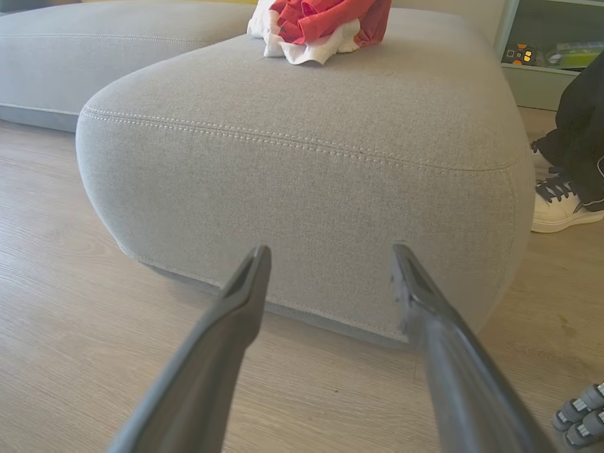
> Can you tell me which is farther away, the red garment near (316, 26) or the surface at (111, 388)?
The surface at (111, 388).
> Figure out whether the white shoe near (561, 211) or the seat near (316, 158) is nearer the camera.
The seat.
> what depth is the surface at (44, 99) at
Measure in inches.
38.2 in.
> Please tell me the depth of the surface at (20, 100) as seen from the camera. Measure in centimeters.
101.2 cm.
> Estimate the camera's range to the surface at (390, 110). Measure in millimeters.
286 mm.
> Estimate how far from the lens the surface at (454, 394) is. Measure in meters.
0.059 m.
